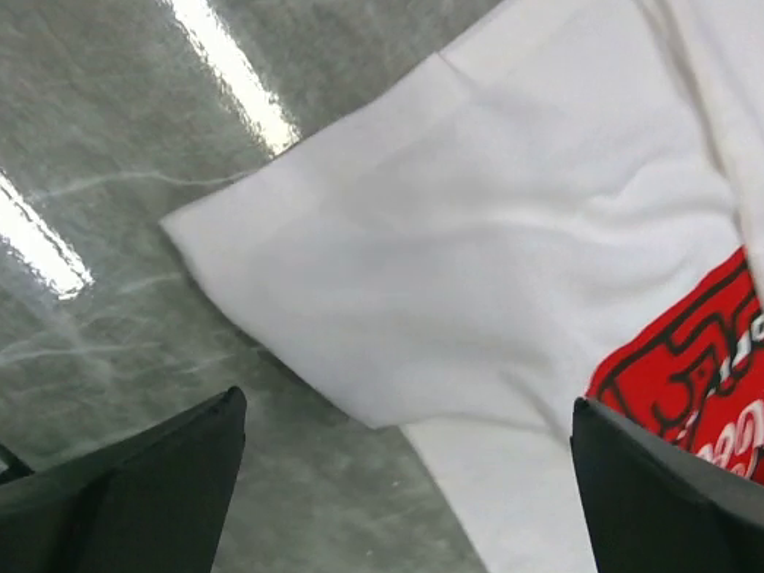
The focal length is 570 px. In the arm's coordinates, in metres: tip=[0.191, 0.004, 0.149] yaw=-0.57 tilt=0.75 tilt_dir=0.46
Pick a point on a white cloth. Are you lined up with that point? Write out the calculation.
White cloth: pixel (450, 255)
Going straight down, the gripper lands at: (290, 307)
Gap right in the picture ~ 0.084 m
Gap up in the picture ~ 0.022 m
Picture right, in the arm's axes = (cos(yaw), sin(yaw)) = (cos(-0.57), sin(-0.57)) = (0.842, -0.540)
Picture up, in the arm's axes = (-sin(yaw), cos(yaw)) = (0.540, 0.842)
Move = gap right * picture right + gap up * picture up = 0.084 * (0.842, -0.540) + 0.022 * (0.540, 0.842) = (0.083, -0.027) m
Target = tip + move = (0.191, 0.004) + (0.083, -0.027) = (0.274, -0.023) m
Length of the move = sqrt(0.083**2 + (-0.027)**2) = 0.087 m
Lined up (within 0.02 m)? 0.087 >= 0.02, so no
